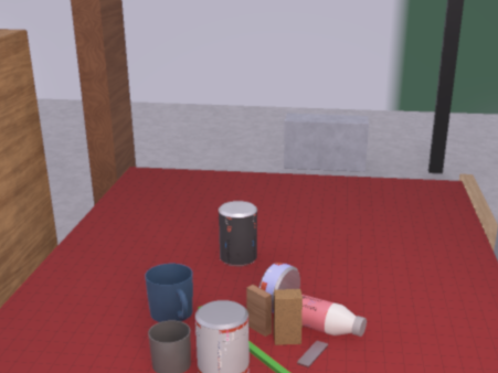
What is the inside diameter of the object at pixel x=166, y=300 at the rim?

approx. 7.6 centimeters

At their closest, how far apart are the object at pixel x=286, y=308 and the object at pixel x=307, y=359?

approx. 1.9 centimeters

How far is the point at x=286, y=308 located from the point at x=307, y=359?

approx. 8.3 centimeters

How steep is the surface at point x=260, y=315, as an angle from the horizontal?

approx. 90 deg

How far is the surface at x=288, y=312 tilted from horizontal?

approx. 90 deg

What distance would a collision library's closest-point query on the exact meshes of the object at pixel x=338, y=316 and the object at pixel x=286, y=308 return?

approx. 0.6 centimeters

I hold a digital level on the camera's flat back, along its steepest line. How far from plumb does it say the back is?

approx. 20 deg

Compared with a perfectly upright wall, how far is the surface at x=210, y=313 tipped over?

approx. 90 deg

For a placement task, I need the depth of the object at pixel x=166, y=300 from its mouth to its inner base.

approx. 7.1 centimeters

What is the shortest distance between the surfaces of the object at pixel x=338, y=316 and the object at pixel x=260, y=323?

approx. 2.6 centimeters

